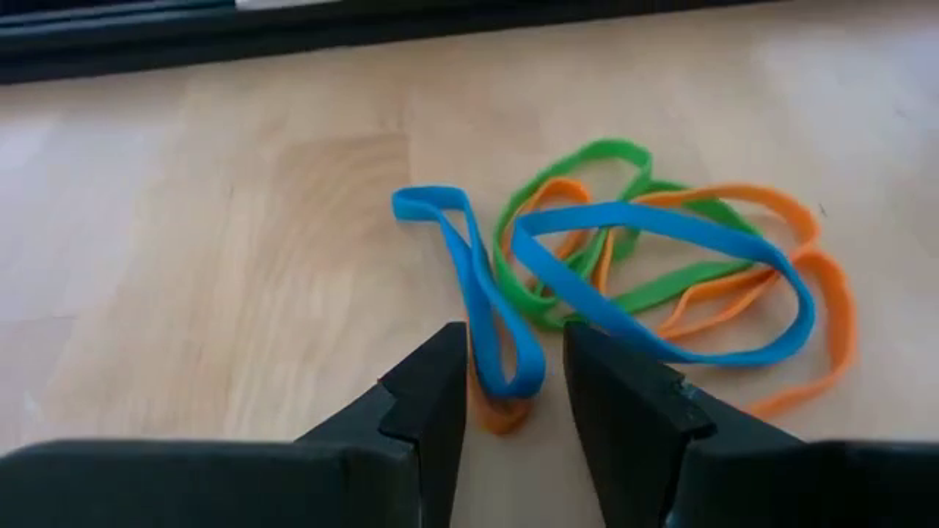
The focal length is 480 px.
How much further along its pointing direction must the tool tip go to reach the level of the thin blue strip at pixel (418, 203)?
About 47 millimetres.
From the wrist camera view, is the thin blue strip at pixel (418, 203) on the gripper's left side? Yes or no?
yes
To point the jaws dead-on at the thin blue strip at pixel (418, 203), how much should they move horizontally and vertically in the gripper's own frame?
Left by 27 millimetres, then up by 25 millimetres.
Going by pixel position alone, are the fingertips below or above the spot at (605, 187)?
Below.
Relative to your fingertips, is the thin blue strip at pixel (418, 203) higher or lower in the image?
Higher.
